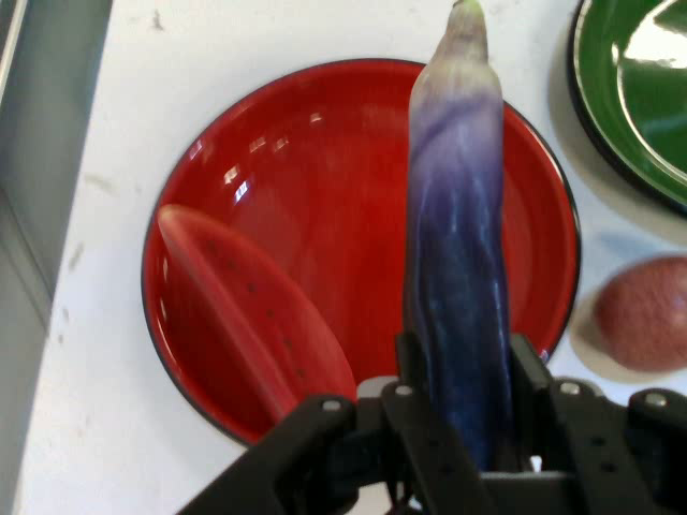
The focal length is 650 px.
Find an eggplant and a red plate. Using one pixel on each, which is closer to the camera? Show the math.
Eggplant: at (454, 281), depth ~ 16.7 cm
Red plate: at (298, 166), depth ~ 41.9 cm
Depths: 16.7 < 41.9
Closer: eggplant
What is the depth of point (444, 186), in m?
0.170
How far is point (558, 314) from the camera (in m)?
0.336
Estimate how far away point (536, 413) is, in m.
0.144
